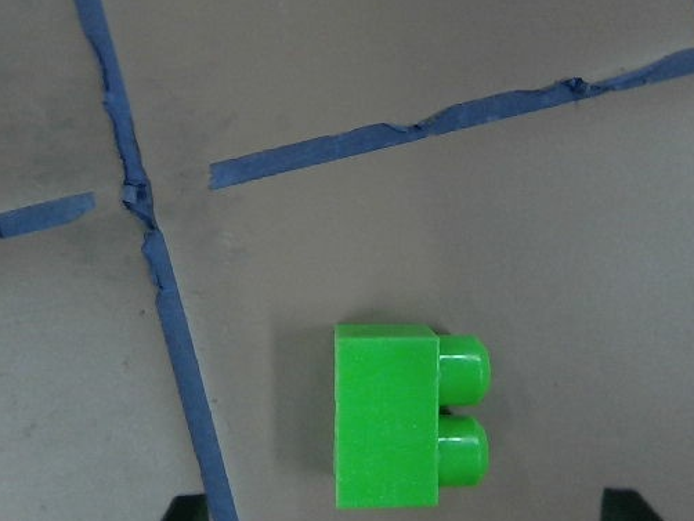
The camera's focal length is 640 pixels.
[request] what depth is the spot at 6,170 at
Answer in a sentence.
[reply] In this image, the depth of the spot at 6,170 is roughly 25.1 cm.
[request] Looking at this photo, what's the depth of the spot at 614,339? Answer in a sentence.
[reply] From the viewpoint of this photo, the spot at 614,339 is 26.2 cm away.
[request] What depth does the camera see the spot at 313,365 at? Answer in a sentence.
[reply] From where the picture was taken, the spot at 313,365 is about 25.9 cm away.
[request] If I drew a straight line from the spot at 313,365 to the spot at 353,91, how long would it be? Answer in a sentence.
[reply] distance from the spot at 313,365 to the spot at 353,91 is roughly 11.0 cm
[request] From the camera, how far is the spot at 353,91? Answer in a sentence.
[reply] The image puts the spot at 353,91 at a depth of 25.4 cm.
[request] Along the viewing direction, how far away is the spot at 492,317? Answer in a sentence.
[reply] The distance from the camera to the spot at 492,317 is 26.0 cm.
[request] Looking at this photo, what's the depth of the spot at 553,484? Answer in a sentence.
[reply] In camera coordinates, the spot at 553,484 has a depth of 26.5 cm.
